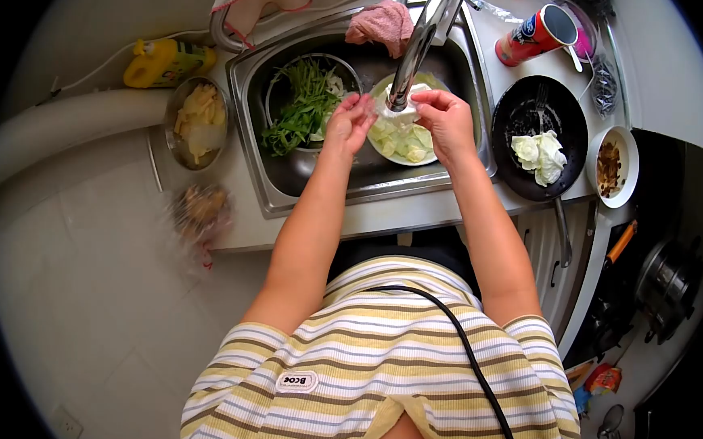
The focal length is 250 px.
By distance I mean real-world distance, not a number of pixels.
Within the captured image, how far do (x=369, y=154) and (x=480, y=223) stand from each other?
1.372ft

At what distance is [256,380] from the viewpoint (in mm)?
162

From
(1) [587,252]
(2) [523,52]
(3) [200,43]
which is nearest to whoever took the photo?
(2) [523,52]

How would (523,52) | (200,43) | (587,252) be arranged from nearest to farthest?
(523,52) < (200,43) < (587,252)

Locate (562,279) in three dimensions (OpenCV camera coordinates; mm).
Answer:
(815, 239, 675)

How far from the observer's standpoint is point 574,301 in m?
0.546

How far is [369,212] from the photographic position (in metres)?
0.547

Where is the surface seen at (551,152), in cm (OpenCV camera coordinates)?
(41.1, -13.8, 37.2)

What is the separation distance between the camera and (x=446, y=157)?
0.320 meters

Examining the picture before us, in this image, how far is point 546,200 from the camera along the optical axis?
427 millimetres

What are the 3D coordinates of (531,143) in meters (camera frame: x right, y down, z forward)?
(0.370, -0.157, 0.393)

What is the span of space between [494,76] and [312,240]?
1.567 ft

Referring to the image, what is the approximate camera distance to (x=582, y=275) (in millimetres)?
501

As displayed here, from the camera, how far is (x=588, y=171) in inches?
14.42

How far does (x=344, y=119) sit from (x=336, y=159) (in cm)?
8.1

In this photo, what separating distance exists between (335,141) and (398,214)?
0.717 feet

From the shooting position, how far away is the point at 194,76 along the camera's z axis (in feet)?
1.442

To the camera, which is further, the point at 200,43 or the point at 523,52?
the point at 200,43

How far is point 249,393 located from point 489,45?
0.653 m

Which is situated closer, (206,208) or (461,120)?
(461,120)

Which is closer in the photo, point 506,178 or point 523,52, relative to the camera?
point 523,52

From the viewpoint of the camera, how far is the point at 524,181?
44.4cm

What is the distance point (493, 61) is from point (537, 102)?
0.131m
